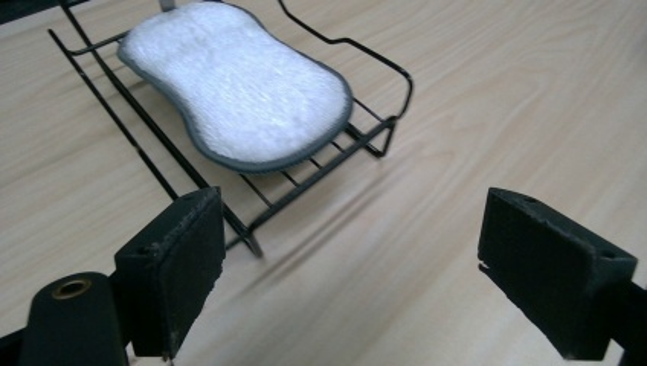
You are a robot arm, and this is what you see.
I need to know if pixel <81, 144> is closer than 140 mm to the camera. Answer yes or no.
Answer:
no
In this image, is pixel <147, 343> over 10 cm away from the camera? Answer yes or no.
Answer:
no
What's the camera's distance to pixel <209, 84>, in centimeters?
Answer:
19.3 cm
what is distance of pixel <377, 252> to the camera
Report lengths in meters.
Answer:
0.197 m
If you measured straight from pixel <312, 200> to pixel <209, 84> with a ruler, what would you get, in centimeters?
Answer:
9.3 cm
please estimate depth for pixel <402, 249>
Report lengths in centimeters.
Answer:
19.9 cm
